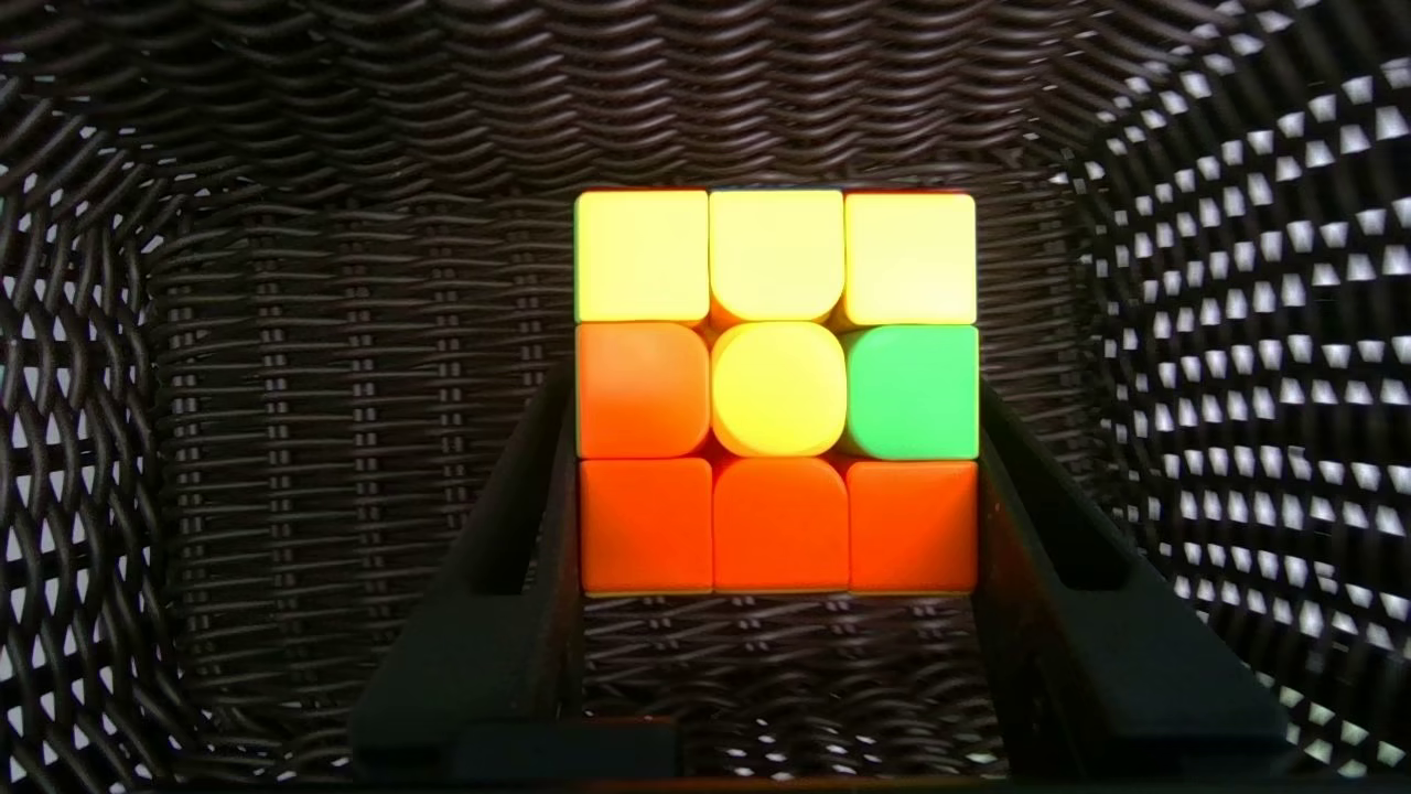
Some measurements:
The puzzle cube located at x=776, y=227 width?
2.0 cm
Find the depth of the puzzle cube located at x=776, y=227.
10.8 cm
